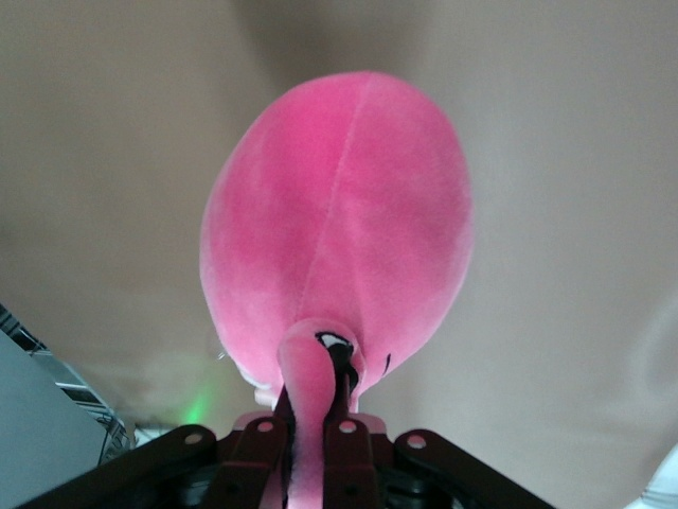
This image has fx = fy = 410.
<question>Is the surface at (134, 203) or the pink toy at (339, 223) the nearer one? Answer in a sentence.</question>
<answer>It looks like the pink toy at (339, 223) is nearer.</answer>
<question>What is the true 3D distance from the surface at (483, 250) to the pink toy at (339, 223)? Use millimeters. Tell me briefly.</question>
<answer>About 331 mm, straight-line.</answer>
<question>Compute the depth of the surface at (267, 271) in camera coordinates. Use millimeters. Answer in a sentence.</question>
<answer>Its depth is about 169 mm.</answer>
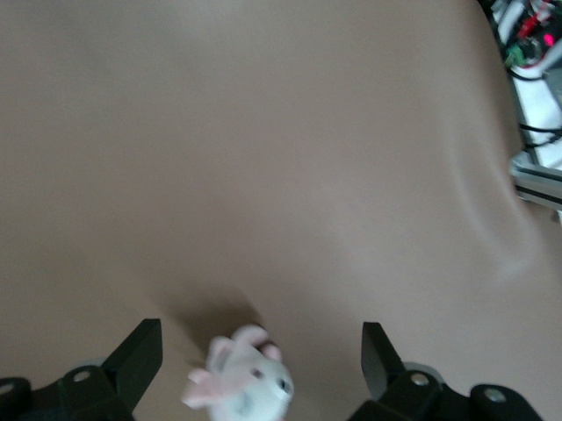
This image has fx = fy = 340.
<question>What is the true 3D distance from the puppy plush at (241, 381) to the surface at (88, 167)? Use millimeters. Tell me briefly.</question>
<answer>About 359 mm, straight-line.</answer>
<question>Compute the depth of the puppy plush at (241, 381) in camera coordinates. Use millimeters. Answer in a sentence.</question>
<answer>Its depth is about 453 mm.</answer>
